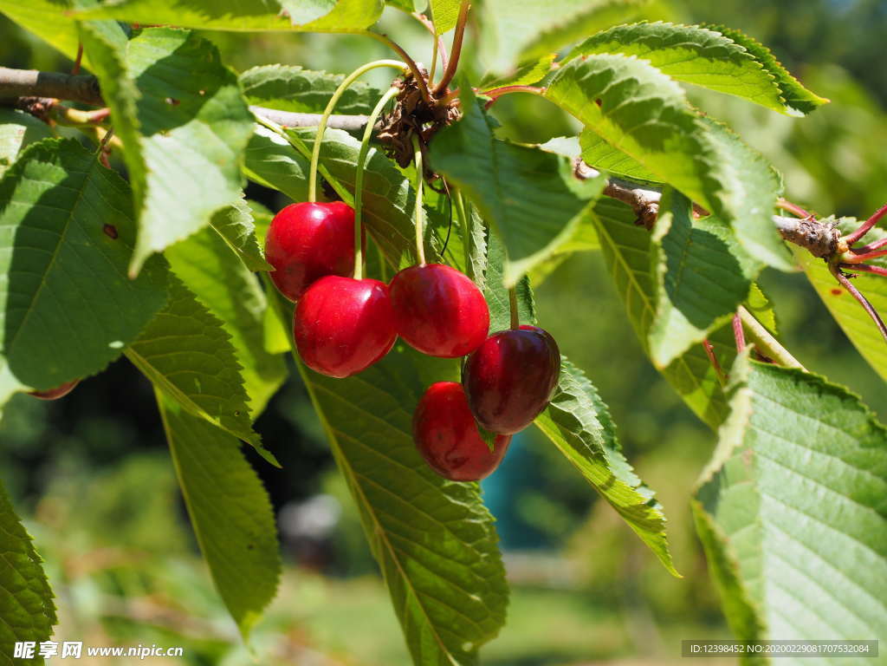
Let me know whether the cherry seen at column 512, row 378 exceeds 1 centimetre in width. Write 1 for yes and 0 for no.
1
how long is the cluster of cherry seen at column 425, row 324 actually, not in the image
About 6.4 centimetres, I think.
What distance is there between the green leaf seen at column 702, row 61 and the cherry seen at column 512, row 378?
roughly 7.4 centimetres
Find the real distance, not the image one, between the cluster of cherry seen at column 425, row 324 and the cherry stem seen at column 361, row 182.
3.4 centimetres
